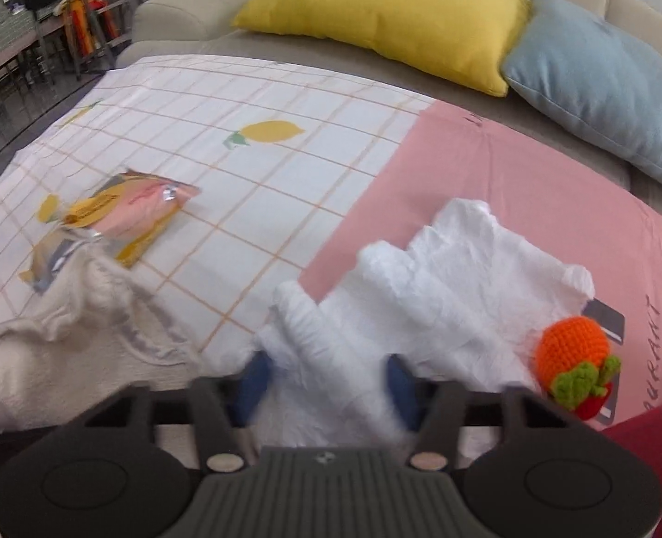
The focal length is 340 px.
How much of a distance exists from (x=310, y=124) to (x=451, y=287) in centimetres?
19.7

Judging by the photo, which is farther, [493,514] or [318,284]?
[318,284]

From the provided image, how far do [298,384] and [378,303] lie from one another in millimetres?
48

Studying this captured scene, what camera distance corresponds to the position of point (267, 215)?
232mm

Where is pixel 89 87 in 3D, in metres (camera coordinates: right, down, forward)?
(-1.475, -1.135, 1.534)

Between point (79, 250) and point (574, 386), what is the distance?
22.2cm

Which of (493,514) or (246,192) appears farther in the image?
(246,192)

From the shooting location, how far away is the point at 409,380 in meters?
0.099

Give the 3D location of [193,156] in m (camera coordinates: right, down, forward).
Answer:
(-0.120, -0.100, 0.277)

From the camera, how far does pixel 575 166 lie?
0.911ft

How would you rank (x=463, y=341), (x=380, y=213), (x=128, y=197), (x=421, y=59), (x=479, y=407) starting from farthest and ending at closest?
(x=421, y=59) → (x=380, y=213) → (x=128, y=197) → (x=463, y=341) → (x=479, y=407)

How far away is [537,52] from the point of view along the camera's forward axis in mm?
287

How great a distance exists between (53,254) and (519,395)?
0.234 meters

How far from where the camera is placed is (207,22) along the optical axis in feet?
1.808

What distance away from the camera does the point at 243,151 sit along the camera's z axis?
0.910ft

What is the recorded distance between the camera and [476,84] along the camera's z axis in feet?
1.094

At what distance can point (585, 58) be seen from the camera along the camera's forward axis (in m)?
0.266
